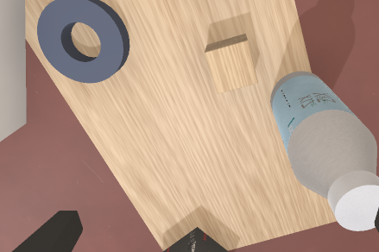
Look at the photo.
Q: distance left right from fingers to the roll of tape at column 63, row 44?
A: Should be 13.8 cm left.
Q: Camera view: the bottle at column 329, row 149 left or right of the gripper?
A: I'd say right.
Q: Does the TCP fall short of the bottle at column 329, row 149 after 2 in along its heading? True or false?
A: true
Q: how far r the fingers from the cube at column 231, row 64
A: Close to 17.6 cm.
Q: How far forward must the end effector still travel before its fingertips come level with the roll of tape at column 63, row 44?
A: About 19.6 cm along the axis.
